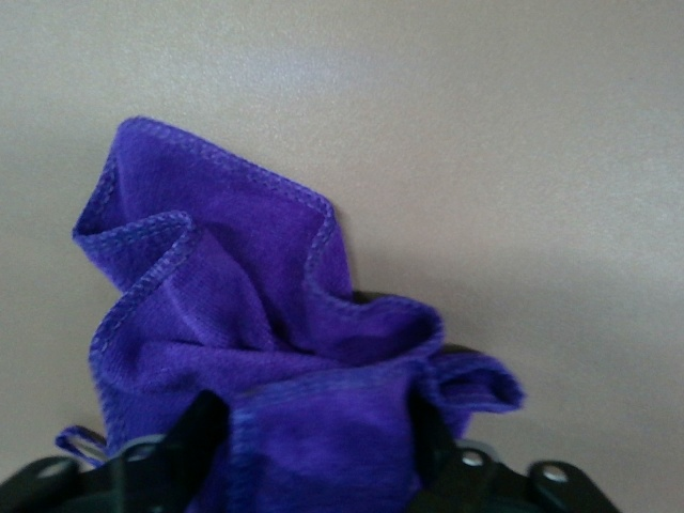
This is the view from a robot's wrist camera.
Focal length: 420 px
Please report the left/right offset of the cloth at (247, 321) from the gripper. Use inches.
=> About 0.8 in left.
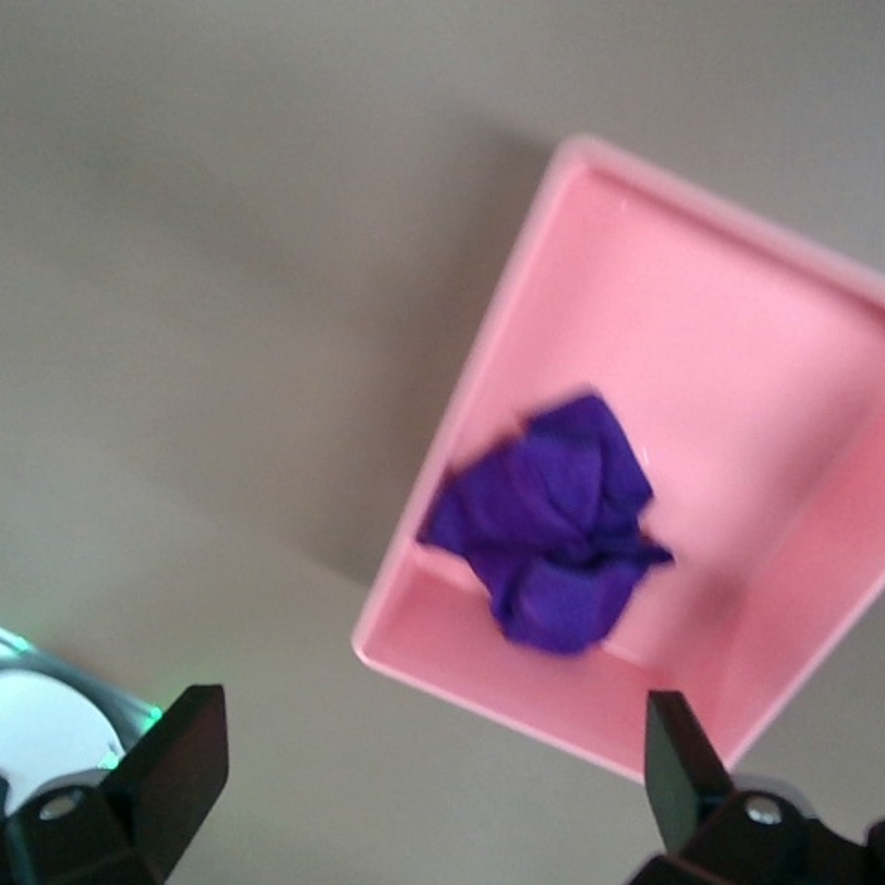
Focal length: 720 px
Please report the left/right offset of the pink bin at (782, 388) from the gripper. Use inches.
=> About 7.6 in right.
